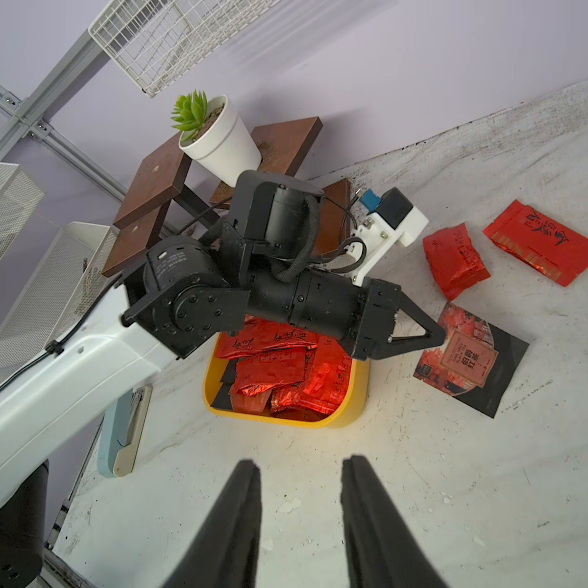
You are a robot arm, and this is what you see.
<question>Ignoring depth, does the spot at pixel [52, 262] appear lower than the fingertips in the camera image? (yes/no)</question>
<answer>no</answer>
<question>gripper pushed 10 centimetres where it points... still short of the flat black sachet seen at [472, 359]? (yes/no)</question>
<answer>yes</answer>
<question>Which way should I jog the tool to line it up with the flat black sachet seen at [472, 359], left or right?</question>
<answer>right</answer>
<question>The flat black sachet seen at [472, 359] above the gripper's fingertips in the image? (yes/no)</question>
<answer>yes</answer>
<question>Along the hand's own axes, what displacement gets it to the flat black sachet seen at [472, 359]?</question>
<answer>17.2 centimetres to the right / 12.0 centimetres down / 20.5 centimetres forward</answer>
